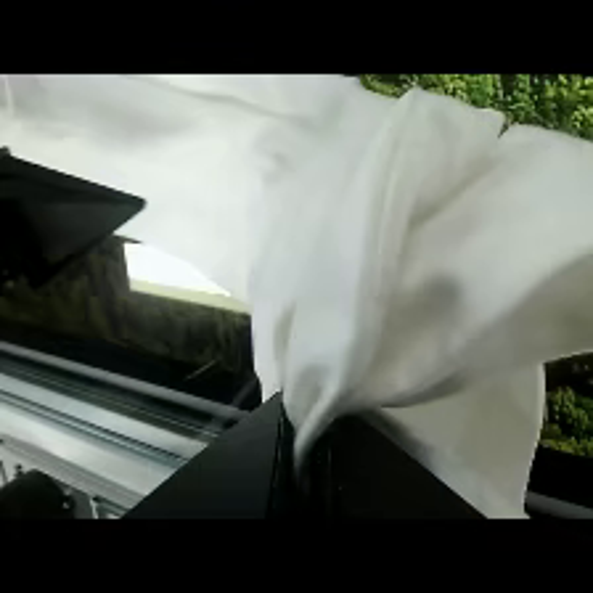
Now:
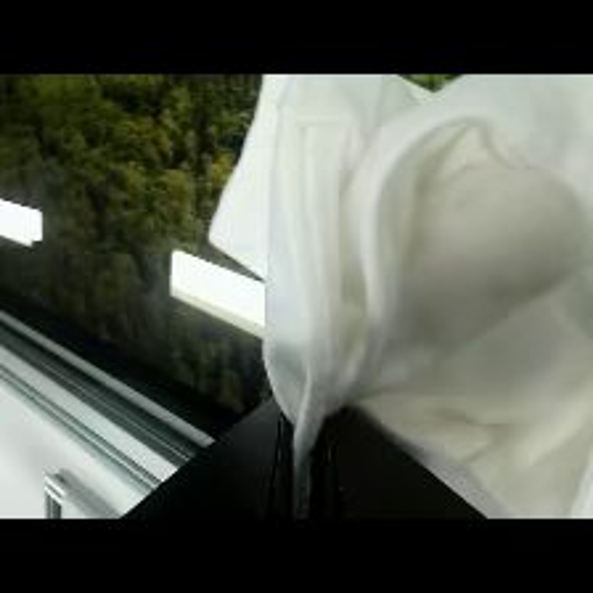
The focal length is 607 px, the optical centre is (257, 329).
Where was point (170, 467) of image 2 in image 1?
[82, 403]
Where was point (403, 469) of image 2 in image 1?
on the gripper
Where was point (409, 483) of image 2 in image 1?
on the gripper
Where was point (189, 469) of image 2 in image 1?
on the gripper
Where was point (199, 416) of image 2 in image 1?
[87, 353]
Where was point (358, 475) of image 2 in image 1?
on the gripper
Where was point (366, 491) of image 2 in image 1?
on the gripper
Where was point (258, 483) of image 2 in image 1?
on the gripper
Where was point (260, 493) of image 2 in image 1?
on the gripper
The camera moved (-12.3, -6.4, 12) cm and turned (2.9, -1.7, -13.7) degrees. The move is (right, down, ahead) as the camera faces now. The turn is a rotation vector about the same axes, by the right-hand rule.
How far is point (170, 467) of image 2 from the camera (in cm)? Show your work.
In image 1: (82, 403)
Lens distortion: small
With the camera's turn undone = (82, 403) rotated by (-2.9, 1.7, 13.7) degrees = (84, 392)
Disparity in x = 84 - 170 = -86 px
Pixels from centre = 84 - 257 = -173 px
Depth = (focal length * move right - pixels from centre * move ahead) / disparity = (607 * (-12.3) - (-173) * 12) / (-86) = (-7466.1 - (-2076)) / (-86) = -5390.1 / (-86) = 62.7 cm
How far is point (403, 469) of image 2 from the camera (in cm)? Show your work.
In image 1: it moves with the camera, so can't triangulate
Estimated depth ≈ 12.3 cm
